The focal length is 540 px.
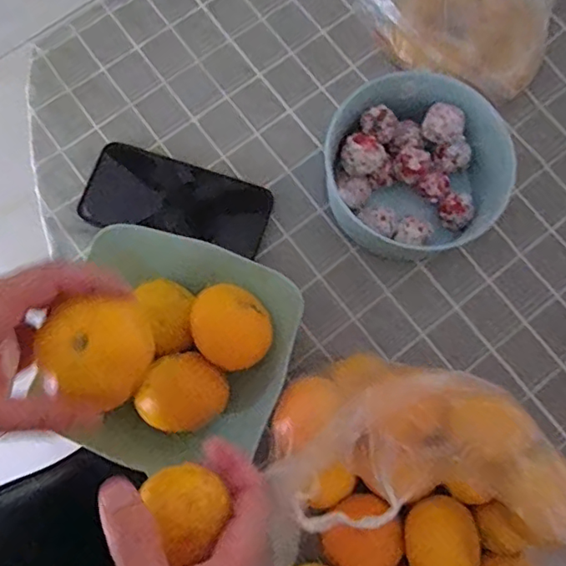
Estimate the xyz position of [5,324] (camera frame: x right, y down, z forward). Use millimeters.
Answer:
(-142, 21, 278)

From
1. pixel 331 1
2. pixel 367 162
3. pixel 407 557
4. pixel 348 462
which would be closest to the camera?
pixel 348 462

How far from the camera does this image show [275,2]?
0.554 meters

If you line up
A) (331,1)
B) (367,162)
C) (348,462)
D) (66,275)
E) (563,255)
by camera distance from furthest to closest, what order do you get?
(331,1) > (563,255) > (367,162) > (348,462) > (66,275)

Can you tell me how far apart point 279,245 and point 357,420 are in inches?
7.87

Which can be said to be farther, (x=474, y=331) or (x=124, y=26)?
(x=124, y=26)

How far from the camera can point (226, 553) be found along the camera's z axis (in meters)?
0.280

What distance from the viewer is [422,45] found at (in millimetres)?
499

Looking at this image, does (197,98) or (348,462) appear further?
(197,98)

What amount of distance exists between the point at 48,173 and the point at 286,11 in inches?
11.23

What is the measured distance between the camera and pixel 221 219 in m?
0.498

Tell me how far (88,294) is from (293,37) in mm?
366

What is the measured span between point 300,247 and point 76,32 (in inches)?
12.39

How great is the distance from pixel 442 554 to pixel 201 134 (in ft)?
1.345

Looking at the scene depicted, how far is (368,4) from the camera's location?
0.497m

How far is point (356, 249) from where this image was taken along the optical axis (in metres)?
0.492

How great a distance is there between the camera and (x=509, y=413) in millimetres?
355

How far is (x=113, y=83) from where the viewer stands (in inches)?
20.85

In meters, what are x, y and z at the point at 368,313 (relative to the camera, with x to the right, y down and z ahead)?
(0.076, 0.027, 0.479)

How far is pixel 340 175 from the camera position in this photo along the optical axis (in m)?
0.465

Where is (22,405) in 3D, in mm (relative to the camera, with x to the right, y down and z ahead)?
(-138, 65, 288)

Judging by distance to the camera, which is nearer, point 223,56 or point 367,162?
point 367,162

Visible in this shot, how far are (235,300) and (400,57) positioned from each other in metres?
0.280
